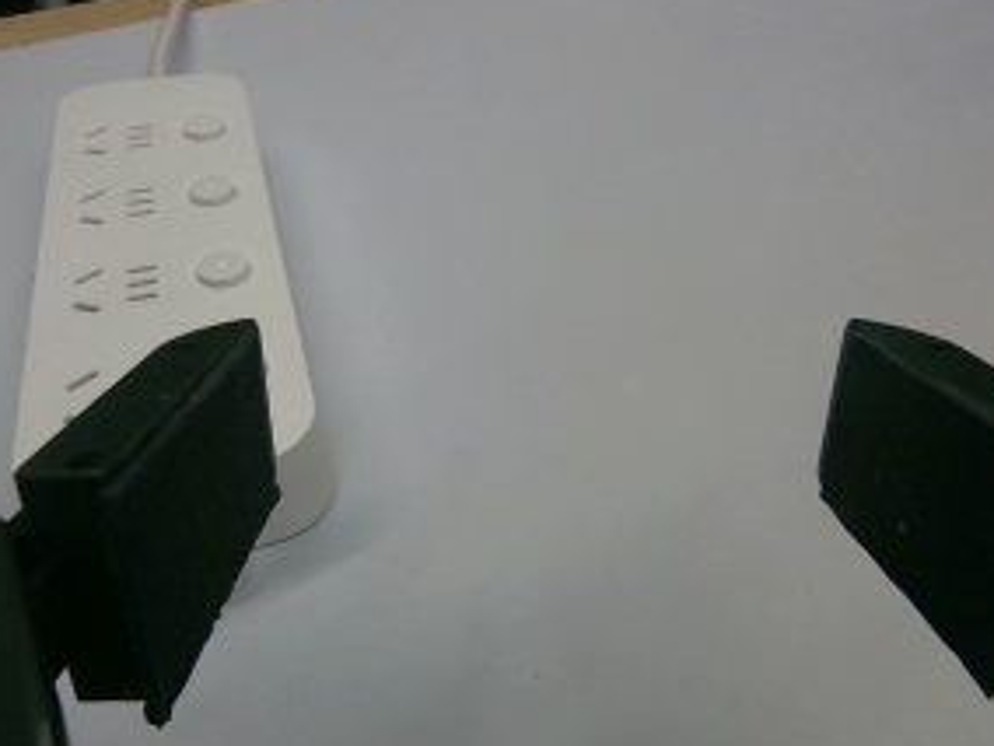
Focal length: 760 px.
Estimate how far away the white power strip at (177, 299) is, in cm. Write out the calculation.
Physical size ≈ 7.4 cm
Edges: (38, 282), (295, 315)
Size in pixels = sqrt((295 - 38)^2 + (315 - 282)^2) = 259 px
Distance = focal length * physical size / size in pixels = 760 * 7.4 / 259 = 21.7 cm
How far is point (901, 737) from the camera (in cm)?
16.3
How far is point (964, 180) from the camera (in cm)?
33.1
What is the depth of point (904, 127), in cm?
36.2
